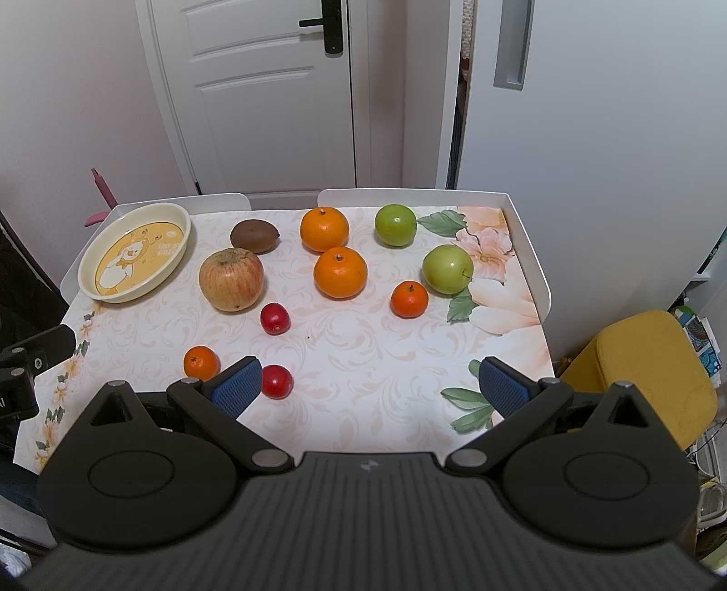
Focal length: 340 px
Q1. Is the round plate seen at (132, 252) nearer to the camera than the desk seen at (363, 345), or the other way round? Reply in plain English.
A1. The nearer one is the desk.

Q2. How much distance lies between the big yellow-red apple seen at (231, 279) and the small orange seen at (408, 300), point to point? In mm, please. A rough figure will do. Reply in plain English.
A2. My estimate is 180 millimetres.

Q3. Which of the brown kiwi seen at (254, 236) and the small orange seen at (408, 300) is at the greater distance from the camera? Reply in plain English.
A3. the brown kiwi

